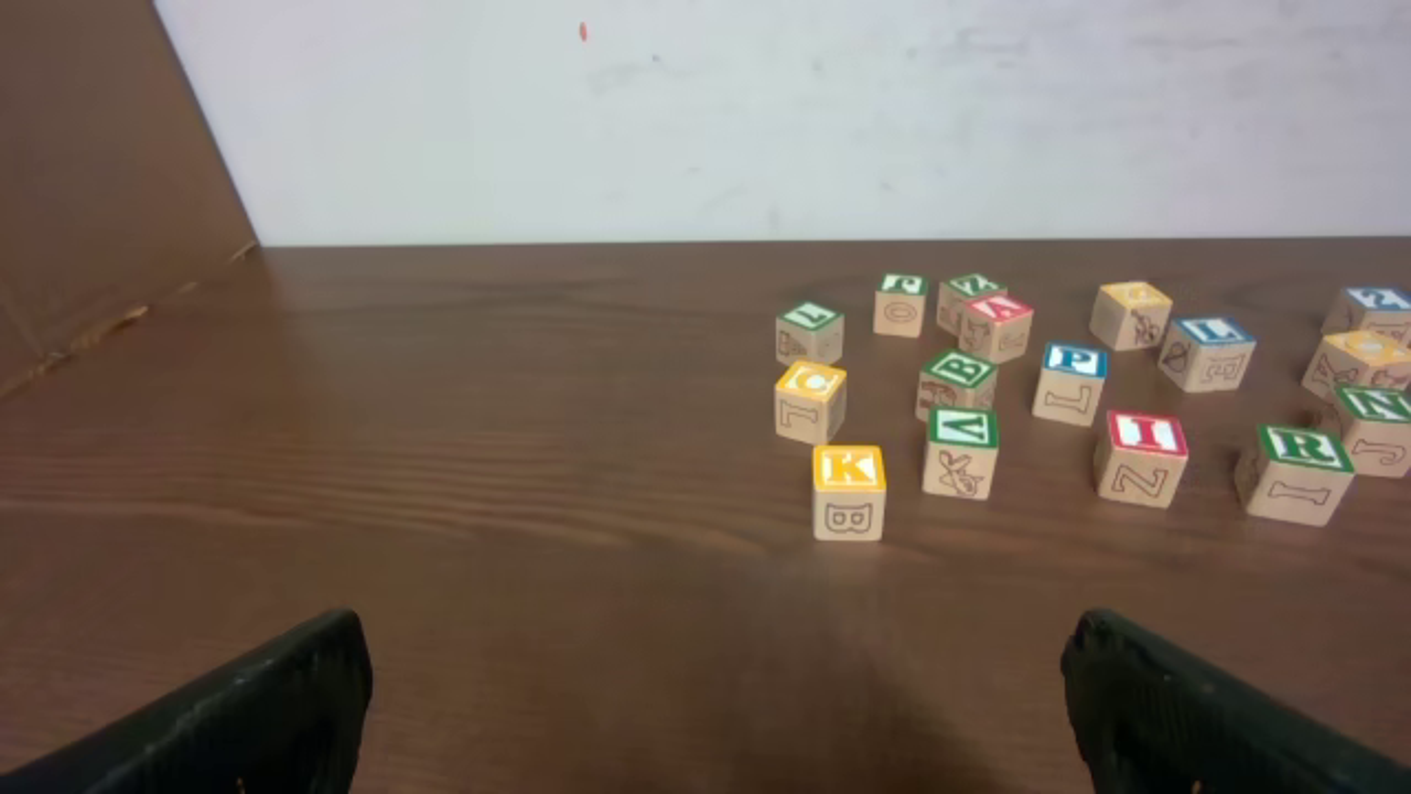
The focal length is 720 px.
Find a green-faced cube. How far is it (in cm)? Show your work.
Pixel: (1295, 464)
Edge pixels: (1286, 518), (1301, 429)
Size in pixels = √((1301 - 1286)² + (518 - 429)²) = 90 px
Actual size ≈ 3.9 cm
Distance = focal length · actual size / size in pixels = 720 · 3.9 / 90 = 31.2 cm
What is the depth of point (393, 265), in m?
0.62
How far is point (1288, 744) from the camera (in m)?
0.06
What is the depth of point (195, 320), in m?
0.56
